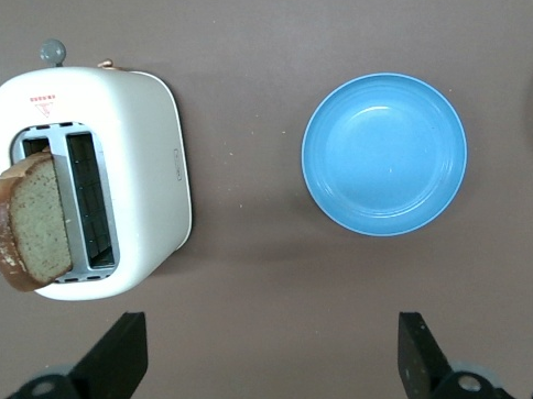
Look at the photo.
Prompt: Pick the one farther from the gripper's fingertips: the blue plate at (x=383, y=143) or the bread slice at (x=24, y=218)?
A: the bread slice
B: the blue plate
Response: B

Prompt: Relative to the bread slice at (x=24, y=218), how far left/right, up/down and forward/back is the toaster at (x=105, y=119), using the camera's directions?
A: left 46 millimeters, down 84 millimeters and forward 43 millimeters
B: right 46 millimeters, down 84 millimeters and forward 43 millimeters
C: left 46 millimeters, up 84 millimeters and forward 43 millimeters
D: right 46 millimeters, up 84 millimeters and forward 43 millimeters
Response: D

